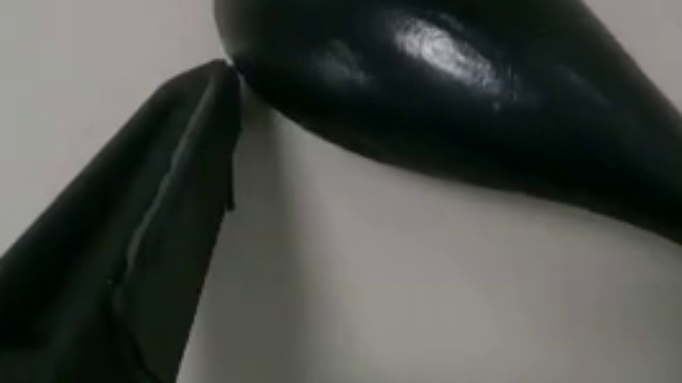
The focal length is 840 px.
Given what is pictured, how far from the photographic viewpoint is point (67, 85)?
0.15 metres

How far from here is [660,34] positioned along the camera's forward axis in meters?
0.14

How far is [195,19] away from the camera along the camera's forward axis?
147mm

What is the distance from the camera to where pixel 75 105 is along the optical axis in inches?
5.81

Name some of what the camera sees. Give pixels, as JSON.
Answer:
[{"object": "black spoon", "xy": [453, 77]}]
